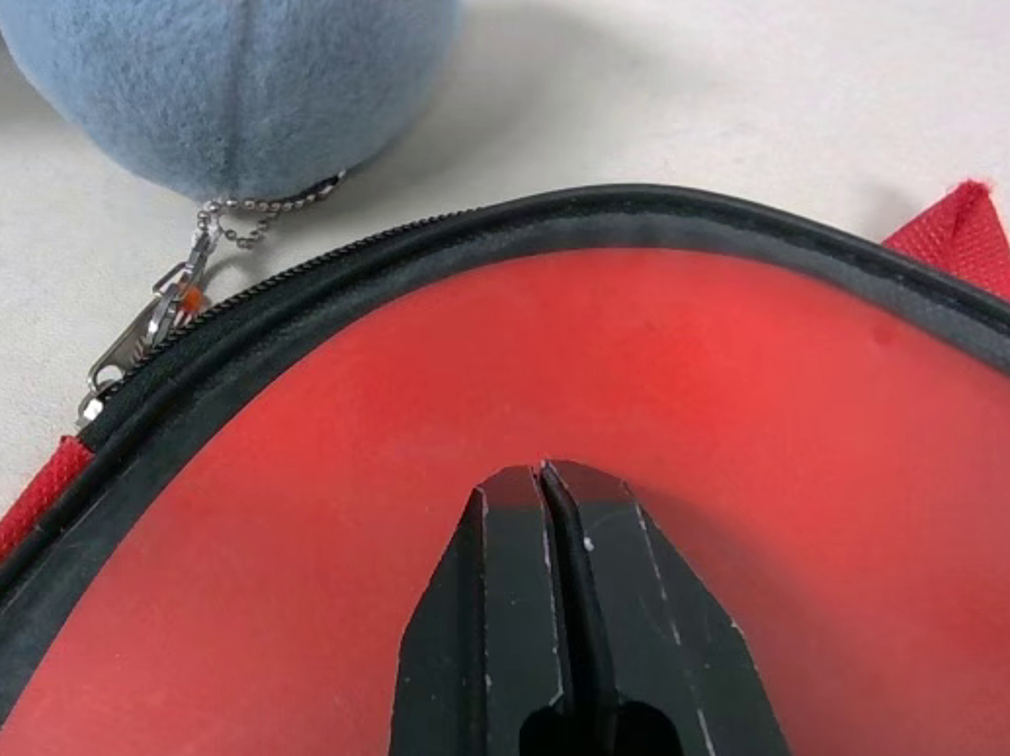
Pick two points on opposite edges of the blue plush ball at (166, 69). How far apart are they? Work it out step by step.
Actual span ≈ 6.8 cm
Endpoints: (18, 69), (440, 69)
Span in pixels = 440 - 18 = 422 px
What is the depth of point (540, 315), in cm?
11.8
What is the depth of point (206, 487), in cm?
10.4
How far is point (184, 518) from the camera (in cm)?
10.2
